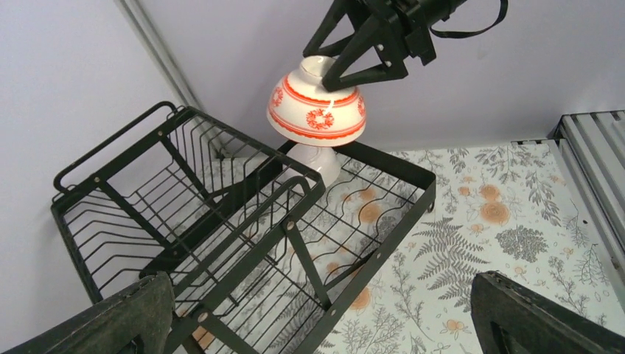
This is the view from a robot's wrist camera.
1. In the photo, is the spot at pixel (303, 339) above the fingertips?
No.
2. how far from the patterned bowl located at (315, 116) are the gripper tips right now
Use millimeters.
240 mm.
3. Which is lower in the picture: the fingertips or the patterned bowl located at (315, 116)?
The fingertips.
